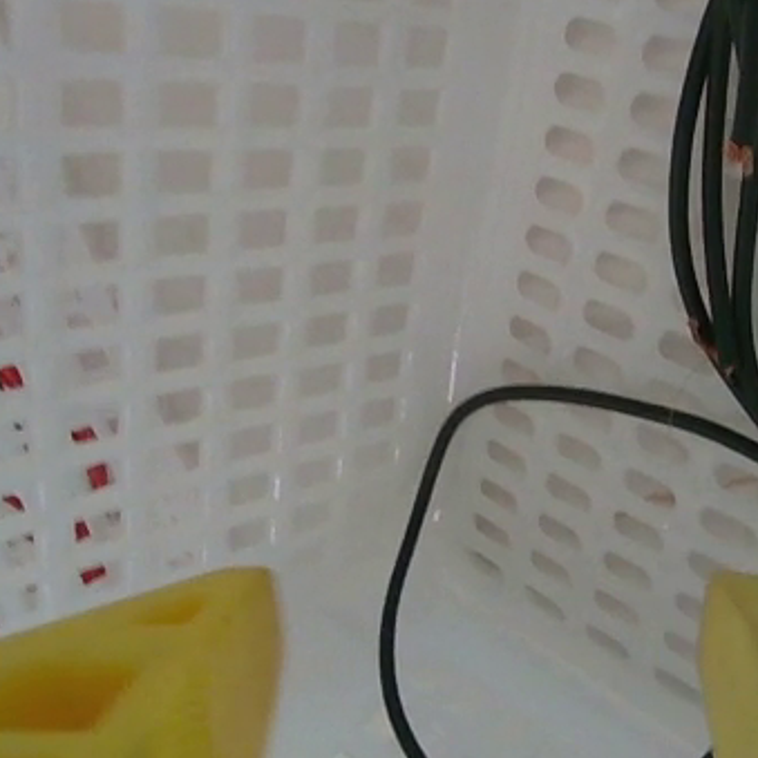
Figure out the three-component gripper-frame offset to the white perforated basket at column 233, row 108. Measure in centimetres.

4.2 centimeters to the left, 3.6 centimeters up and 7.0 centimeters forward in the gripper frame.

